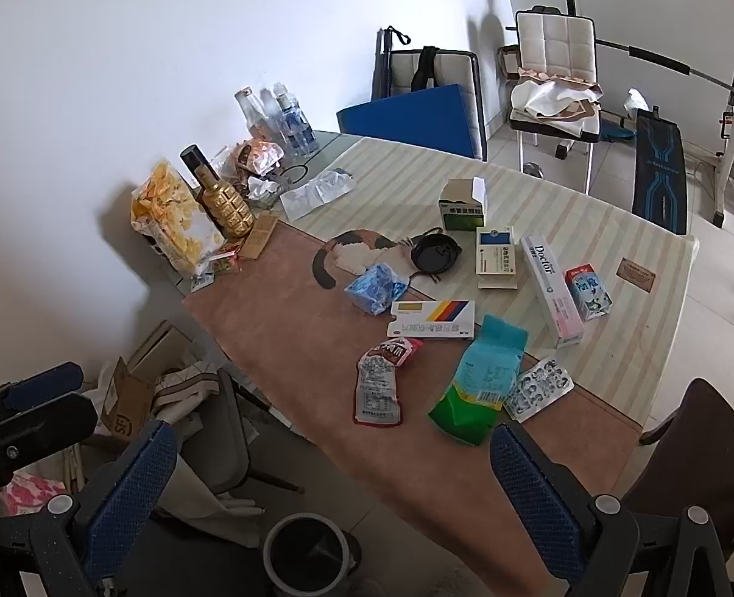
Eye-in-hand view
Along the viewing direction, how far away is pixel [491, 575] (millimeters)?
361 millimeters.
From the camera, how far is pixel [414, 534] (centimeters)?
97.5 centimeters.
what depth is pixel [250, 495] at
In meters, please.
1.186 meters.
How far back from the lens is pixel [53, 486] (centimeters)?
54.8 centimeters.
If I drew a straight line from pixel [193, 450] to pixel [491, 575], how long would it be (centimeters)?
83.6 centimeters.
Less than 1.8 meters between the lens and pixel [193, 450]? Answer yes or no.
Yes.
